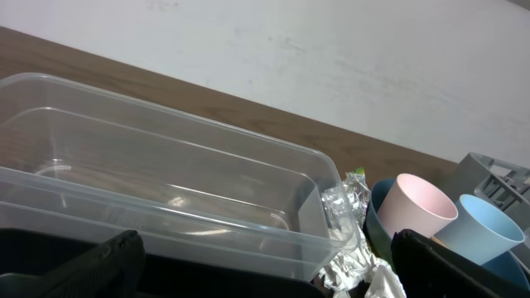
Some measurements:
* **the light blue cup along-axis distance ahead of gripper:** 166 millimetres
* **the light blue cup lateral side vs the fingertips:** right
